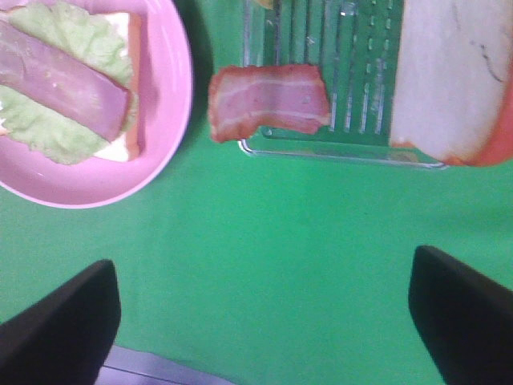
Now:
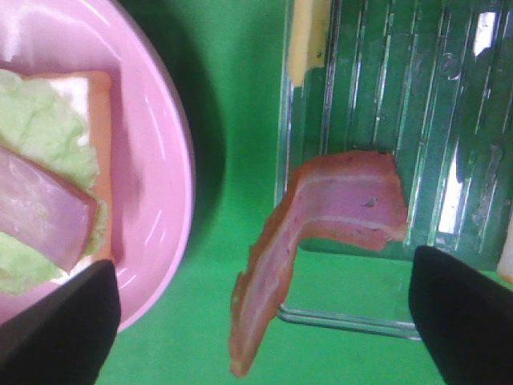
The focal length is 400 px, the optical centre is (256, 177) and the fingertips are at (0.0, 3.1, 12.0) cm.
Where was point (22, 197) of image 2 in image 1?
[82, 91]
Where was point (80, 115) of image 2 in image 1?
[123, 36]
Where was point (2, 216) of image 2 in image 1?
[67, 106]
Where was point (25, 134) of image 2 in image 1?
[87, 49]
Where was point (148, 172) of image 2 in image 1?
[163, 83]
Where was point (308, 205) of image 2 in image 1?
[265, 99]
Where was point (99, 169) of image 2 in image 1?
[133, 73]
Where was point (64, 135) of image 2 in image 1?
[112, 49]
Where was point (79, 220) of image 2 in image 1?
[119, 102]
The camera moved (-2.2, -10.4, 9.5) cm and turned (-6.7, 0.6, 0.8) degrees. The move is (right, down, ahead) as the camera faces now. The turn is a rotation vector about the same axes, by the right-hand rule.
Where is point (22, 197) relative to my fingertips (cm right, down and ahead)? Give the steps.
Match in image 1: (82, 91)
Lens distortion: small
Corrected for the turn = (82, 91) rotated by (6.7, -0.6, -0.8) degrees = (70, 43)
Parallax in y = 43 - 197 = -154 px
Pixels from centre = 43 - 177 = -134 px
Depth = (focal length * move down - pixels from centre * move ahead) / parallax = (400 * (-10.4) - (-134) * 9.5) / (-154) = (-4160 - (-1273)) / (-154) = -2887 / (-154) = 18.7 cm
Right of the camera ≈ -10.7 cm
Down from the camera ≈ 0.9 cm
From the fingertips = (right, down, depth) - fingertips = (-10.7, 0.9, 18.7) - (0.0, 3.1, 12.0) = (-10.7, -2.2, 6.7) cm
Would the fingertips close on that exact spot? no
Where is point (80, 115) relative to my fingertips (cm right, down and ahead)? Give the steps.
Match in image 1: (123, 36)
Lens distortion: small
Corrected for the turn = (123, 36) rotated by (6.7, -0.6, -0.8) degrees = (109, -18)
Parallax in y = -18 - 115 = -133 px
Pixels from centre = -18 - 177 = -195 px
Depth = (focal length * move down - pixels from centre * move ahead) / parallax = (400 * (-10.4) - (-195) * 9.5) / (-133) = (-4160 - (-1852.5)) / (-133) = -2307.5 / (-133) = 17.3 cm
Right of the camera = (x - centre x) * depth / focal length = (80 - 256) * 17.3 / 400 = -7.6 cm
Down from the camera = (y - centre y) * depth / focal length = (115 - 177) * 17.3 / 400 = -2.7 cm
From the fingertips = (right, down, depth) - fingertips = (-7.6, -2.7, 17.3) - (0.0, 3.1, 12.0) = (-7.6, -5.8, 5.3) cm
Would the fingertips close on that exact spot? no
